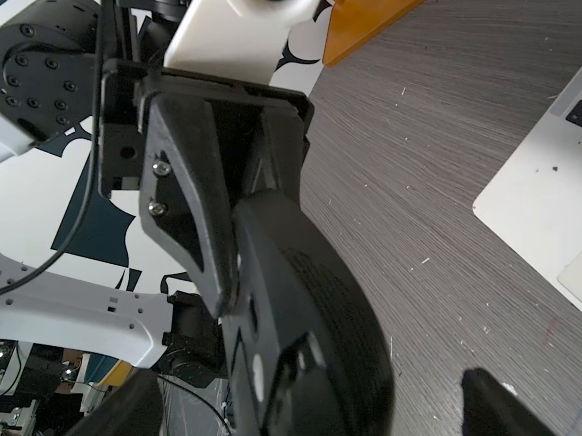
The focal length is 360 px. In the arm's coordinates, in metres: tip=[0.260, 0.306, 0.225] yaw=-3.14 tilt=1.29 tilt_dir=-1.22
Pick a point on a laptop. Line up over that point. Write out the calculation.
Laptop: at (543, 190)
Spot straight below the gripper: (318, 384)
Error right in the picture ≈ 0.025 m
Error up in the picture ≈ 0.143 m
Picture right, in the arm's axes = (cos(yaw), sin(yaw)) = (cos(-3.14), sin(-3.14)) = (-1.000, -0.002)
Picture up, in the arm's axes = (-sin(yaw), cos(yaw)) = (0.002, -1.000)
Move = error right × picture right + error up × picture up = 0.025 × (-1.000, -0.002) + 0.143 × (0.002, -1.000) = (-0.025, -0.143) m
New position = tip + move = (0.260, 0.306) + (-0.025, -0.143) = (0.235, 0.163) m
Distance to move = √((-0.025)² + (-0.143)²) = 0.145 m
Lined up already (within 0.02 m)? 0.145 ≥ 0.02, so no
